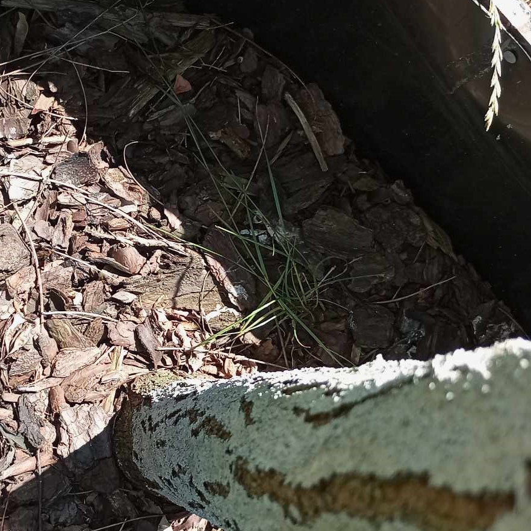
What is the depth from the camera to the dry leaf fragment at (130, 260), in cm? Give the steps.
Edge pixels: (113, 247), (140, 271)
True size across the line of sight ≈ 3.2 cm
Apparent size = √((140 − 113)² + (271 − 247)²) = 36 px
Focal length ≈ 1090 px
Distance from the camera = focal length × true size ÷ apparent size = 1090 × 3.2 ÷ 36 = 96.9 cm
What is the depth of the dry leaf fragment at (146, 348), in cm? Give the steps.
Edge pixels: (139, 324), (159, 366)
True size across the line of sight ≈ 4.2 cm
Apparent size = √((159 − 139)² + (366 − 324)²) = 47 px
Distance from the camera = focal length × true size ÷ apparent size = 1090 × 4.2 ÷ 47 = 97.4 cm
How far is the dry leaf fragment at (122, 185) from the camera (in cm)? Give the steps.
Edge pixels: (105, 171), (142, 205)
True size across the line of sight ≈ 4.6 cm
Apparent size = √((142 − 105)² + (205 − 171)²) = 50 px
Distance from the camera = focal length × true size ÷ apparent size = 1090 × 4.6 ÷ 50 = 100.3 cm
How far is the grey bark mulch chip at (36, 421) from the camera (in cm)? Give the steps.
Edge pixels: (20, 395), (51, 444)
True size across the line of sight ≈ 5.1 cm
Apparent size = √((51 − 20)² + (444 − 395)²) = 58 px
Distance from the camera = focal length × true size ÷ apparent size = 1090 × 5.1 ÷ 58 = 95.8 cm
